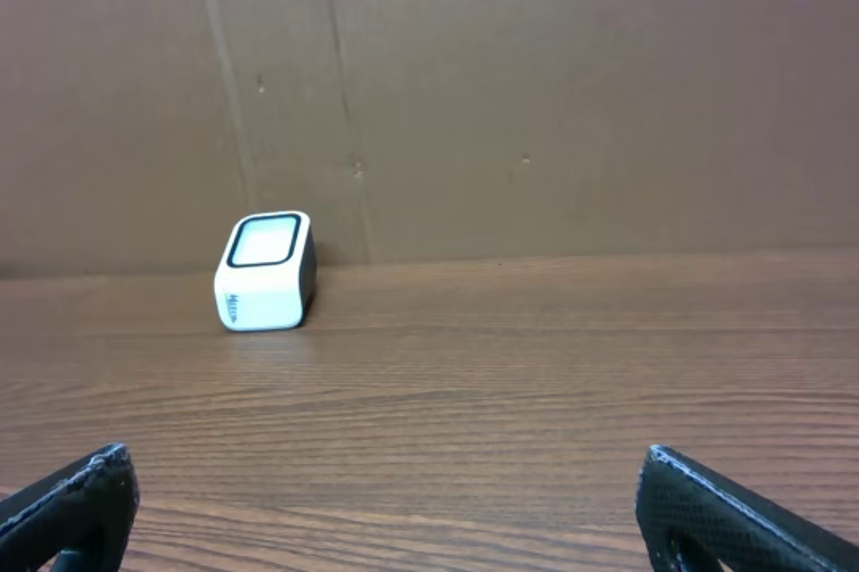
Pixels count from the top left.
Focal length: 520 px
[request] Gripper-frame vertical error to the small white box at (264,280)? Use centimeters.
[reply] 14 down
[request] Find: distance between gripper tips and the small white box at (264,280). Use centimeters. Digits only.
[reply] 44
